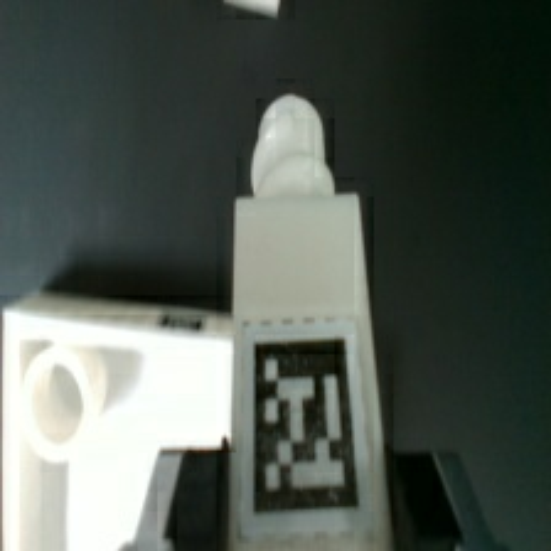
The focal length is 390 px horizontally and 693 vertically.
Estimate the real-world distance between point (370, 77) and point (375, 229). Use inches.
It comes to 1.9 inches.

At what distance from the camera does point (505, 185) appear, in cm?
Looks like 23.4 centimeters.

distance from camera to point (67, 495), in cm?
Maybe 22.2 centimeters.

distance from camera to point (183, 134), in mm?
Point (183, 134) sits about 216 millimeters away.

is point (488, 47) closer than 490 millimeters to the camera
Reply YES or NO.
YES

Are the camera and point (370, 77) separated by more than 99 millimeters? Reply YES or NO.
YES

